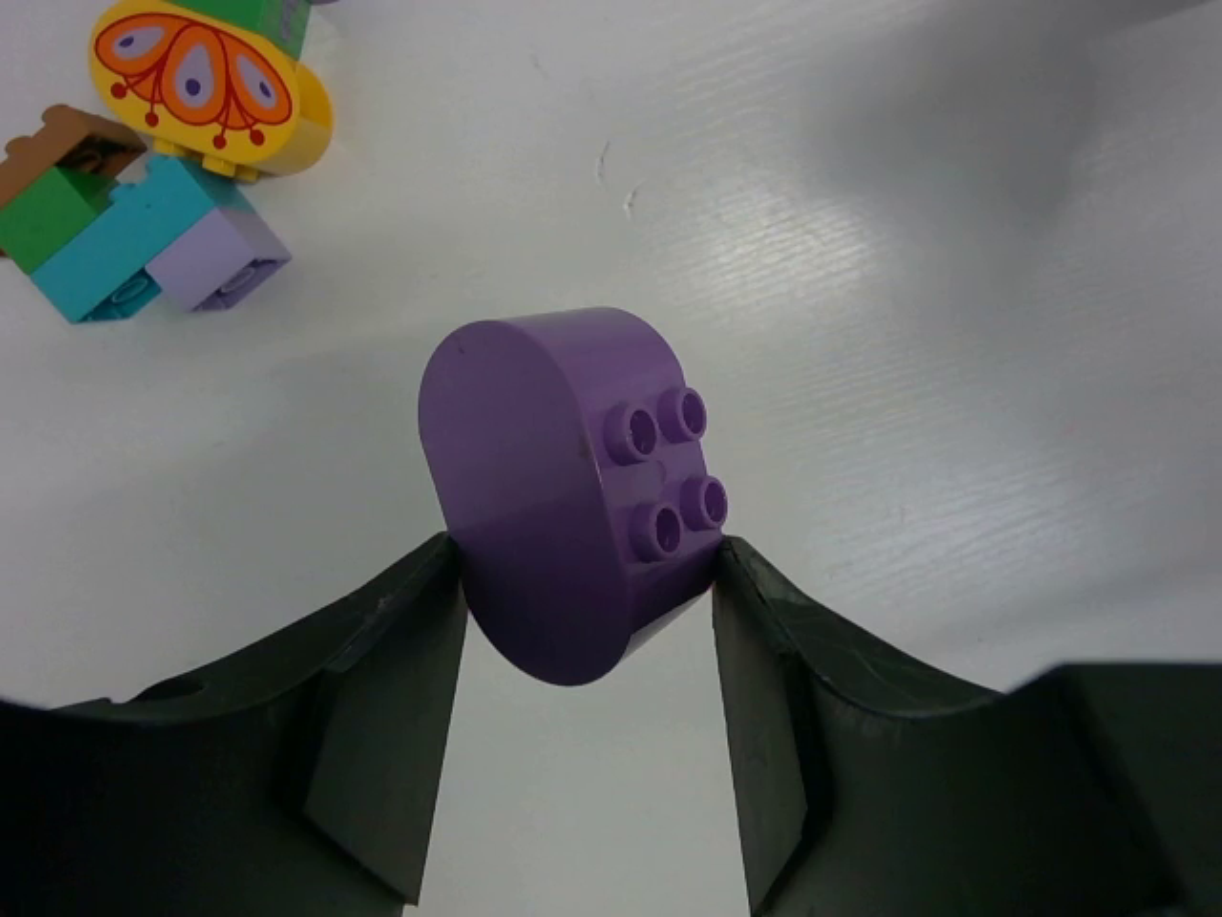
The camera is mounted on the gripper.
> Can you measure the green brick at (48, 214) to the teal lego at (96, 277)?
2.3 cm
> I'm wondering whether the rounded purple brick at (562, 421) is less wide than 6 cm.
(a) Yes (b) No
(a)
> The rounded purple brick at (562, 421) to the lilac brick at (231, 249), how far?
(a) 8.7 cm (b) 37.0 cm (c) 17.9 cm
(c)
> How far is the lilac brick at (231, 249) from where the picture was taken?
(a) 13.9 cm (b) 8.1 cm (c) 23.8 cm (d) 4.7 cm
(c)
